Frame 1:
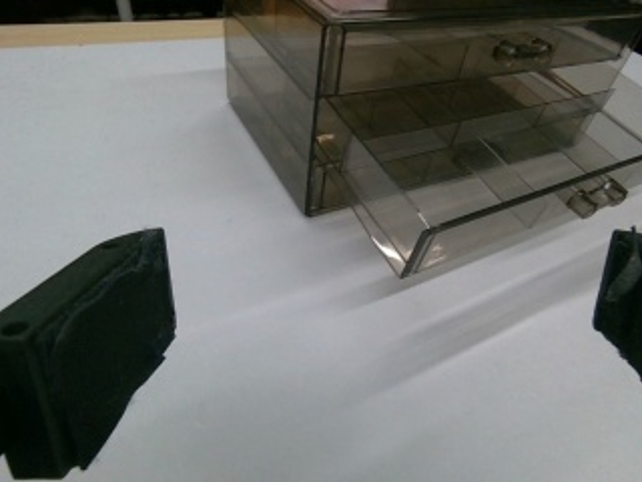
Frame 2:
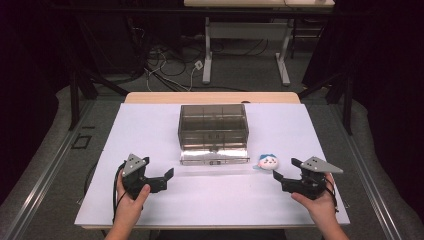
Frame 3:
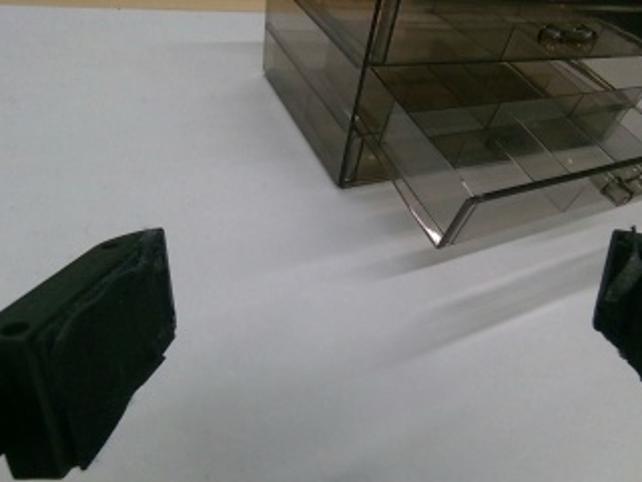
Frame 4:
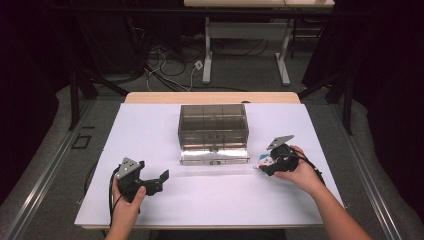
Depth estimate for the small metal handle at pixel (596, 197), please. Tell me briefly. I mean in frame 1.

About 8.0 in.

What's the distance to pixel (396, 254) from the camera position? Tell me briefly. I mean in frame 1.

Somewhere near 6.9 in.

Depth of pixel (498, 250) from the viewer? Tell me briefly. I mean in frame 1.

9.3 in or so.

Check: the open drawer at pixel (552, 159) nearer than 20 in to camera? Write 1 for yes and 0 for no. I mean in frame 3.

1

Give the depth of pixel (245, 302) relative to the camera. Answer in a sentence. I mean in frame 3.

I'd estimate 7.0 in.

